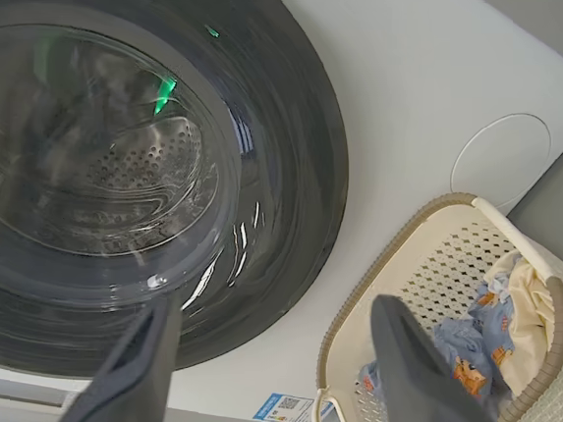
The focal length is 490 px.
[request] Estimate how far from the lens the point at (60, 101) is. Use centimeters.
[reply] about 41.5 cm
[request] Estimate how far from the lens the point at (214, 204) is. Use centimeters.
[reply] about 48.0 cm
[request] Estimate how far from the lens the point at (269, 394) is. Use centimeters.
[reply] about 63.6 cm
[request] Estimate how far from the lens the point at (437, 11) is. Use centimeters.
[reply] about 38.9 cm
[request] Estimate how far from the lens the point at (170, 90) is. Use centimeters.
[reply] about 41.6 cm
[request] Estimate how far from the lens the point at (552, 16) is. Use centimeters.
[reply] about 57.9 cm
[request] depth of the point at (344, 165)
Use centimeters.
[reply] about 40.8 cm
